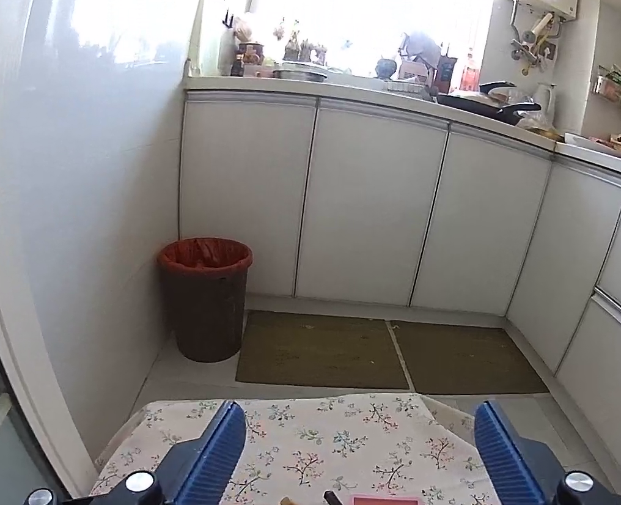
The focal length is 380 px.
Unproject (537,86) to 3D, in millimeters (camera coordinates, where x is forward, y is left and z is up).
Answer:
(1433, -1025, 842)

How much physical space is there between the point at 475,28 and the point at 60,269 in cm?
185.6

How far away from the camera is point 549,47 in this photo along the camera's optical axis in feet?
4.448

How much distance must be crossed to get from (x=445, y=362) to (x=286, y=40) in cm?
145.1

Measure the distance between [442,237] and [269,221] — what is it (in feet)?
1.821

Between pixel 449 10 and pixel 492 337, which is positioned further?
pixel 449 10

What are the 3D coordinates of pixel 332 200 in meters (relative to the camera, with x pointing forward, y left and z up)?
(1.141, -0.063, 0.158)

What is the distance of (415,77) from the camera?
4.683 feet

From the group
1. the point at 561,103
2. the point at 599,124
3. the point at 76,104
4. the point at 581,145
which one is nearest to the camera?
the point at 76,104

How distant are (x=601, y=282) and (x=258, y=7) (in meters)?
1.726

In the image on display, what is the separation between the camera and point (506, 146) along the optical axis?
106.4cm

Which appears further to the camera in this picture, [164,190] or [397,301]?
[397,301]

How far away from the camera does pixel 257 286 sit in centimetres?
125.2

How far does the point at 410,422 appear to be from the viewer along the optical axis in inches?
20.55

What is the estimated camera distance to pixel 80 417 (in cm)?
56.2

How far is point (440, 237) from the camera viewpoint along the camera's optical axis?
118.3cm

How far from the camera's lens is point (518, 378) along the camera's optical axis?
1049 mm

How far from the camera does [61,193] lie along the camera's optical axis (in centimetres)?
51.1

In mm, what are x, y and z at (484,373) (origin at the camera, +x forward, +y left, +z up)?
(1074, -557, -380)

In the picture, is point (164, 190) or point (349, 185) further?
point (349, 185)

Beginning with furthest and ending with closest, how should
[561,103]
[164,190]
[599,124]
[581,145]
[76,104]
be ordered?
[561,103] > [599,124] > [581,145] > [164,190] > [76,104]

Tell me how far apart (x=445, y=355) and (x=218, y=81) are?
43.92 inches

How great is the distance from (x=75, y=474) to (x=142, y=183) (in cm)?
67.2
